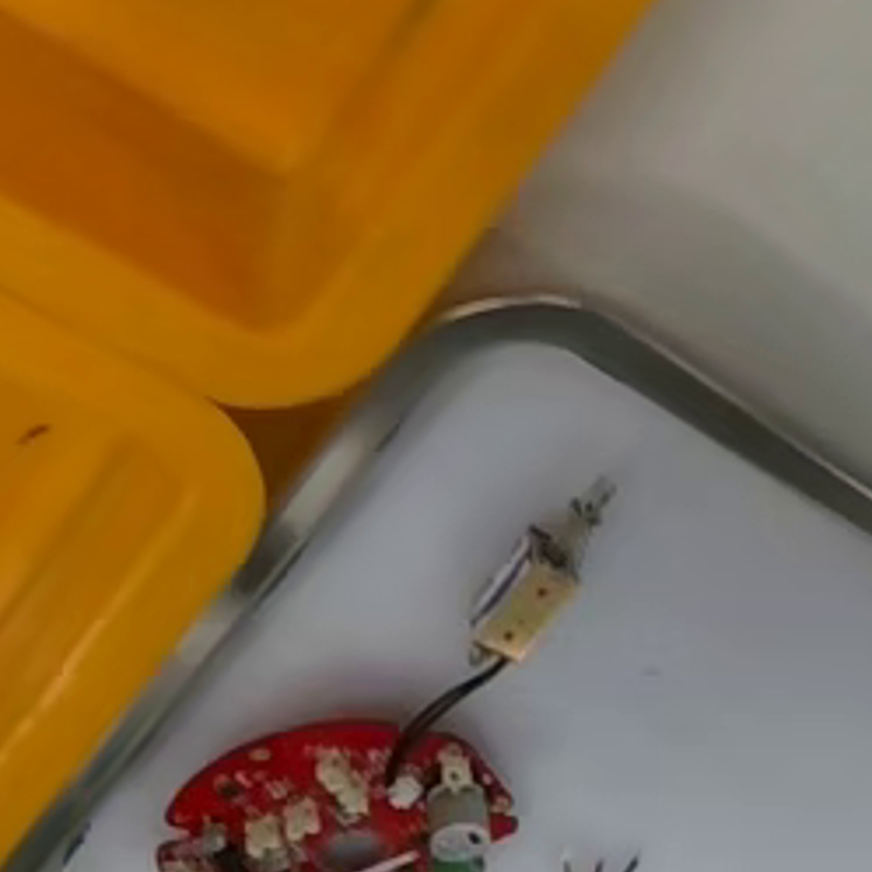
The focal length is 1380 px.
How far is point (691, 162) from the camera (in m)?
0.318
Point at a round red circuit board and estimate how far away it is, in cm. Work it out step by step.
Location: (320, 810)
Opposite edges: (163, 870), (503, 785)
Span in pixels = √((503 − 163)² + (870 − 785)²) = 350 px
Actual span ≈ 9.2 cm
Depth = focal length × actual span / span in pixels = 1380 × 9.2 / 350 = 36.3 cm
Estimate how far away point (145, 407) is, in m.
0.248
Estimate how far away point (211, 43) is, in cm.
28.7
